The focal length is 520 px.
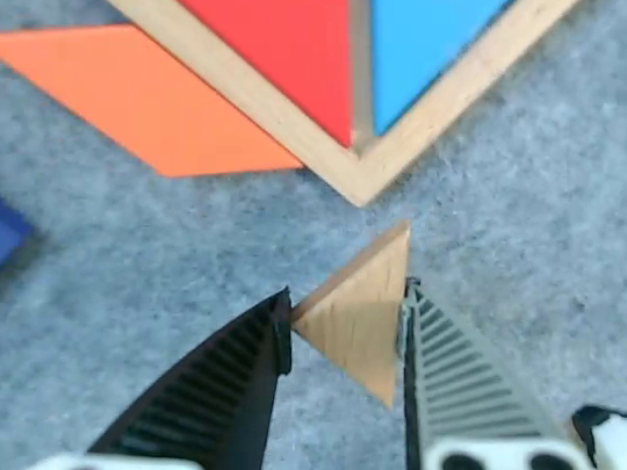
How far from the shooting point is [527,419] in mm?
83

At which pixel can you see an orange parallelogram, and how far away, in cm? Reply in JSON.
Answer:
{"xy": [142, 96], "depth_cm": 11.9}

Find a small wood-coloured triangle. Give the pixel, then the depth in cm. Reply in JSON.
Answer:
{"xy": [358, 322], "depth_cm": 12.4}

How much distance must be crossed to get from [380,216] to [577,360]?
3.24 inches

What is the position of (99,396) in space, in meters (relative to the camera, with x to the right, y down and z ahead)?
(-0.069, 0.052, 0.172)

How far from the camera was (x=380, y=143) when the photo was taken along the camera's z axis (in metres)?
0.123

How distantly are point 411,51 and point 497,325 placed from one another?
3.47 inches

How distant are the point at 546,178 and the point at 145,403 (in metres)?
0.110

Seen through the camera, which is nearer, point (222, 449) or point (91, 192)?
point (222, 449)

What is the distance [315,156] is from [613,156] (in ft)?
0.254

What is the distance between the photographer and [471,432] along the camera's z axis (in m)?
0.081

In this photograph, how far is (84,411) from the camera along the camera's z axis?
6.89 inches

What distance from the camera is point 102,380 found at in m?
0.169

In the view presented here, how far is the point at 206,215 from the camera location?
0.464 ft

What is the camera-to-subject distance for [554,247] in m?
0.146

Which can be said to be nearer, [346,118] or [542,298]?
[346,118]

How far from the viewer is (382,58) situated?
0.114 meters

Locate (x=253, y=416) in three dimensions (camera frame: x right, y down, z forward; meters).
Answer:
(-0.011, 0.034, 0.100)

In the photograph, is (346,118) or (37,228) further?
(37,228)
